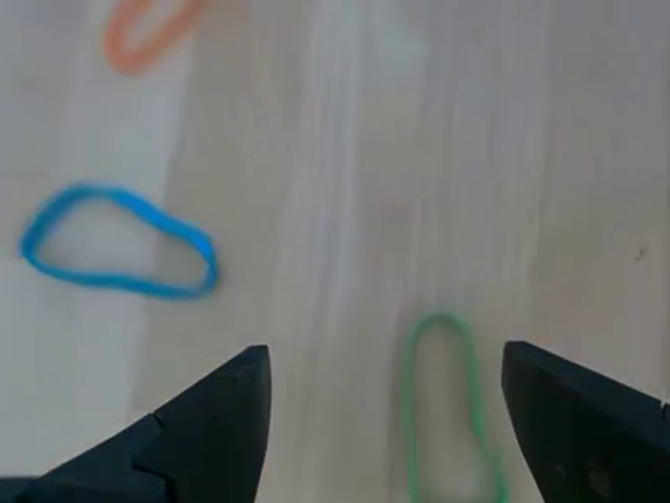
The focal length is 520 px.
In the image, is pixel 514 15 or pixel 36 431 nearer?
pixel 36 431

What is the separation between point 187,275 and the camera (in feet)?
0.642

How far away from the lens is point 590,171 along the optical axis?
197 mm

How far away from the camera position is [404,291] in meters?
0.192

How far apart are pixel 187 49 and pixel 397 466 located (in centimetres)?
18.1

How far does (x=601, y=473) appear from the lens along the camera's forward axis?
7.2 centimetres

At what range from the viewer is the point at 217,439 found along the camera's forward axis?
0.235 ft

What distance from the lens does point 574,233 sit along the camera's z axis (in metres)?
0.193

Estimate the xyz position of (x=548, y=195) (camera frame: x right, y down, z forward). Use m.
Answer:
(0.080, -0.021, 0.196)

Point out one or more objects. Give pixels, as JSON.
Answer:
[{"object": "blue rubber band", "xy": [118, 243]}, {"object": "green rubber band", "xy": [449, 421]}, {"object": "orange rubber band", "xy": [151, 20]}]

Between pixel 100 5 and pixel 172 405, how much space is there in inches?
7.96

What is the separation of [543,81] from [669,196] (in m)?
0.064

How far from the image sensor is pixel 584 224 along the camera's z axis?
0.635ft

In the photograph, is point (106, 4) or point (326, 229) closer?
point (326, 229)

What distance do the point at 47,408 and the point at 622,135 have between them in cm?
23.9

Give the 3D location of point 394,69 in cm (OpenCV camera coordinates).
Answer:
(2.3, -7.1, 20.7)

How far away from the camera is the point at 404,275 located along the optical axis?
7.60 inches
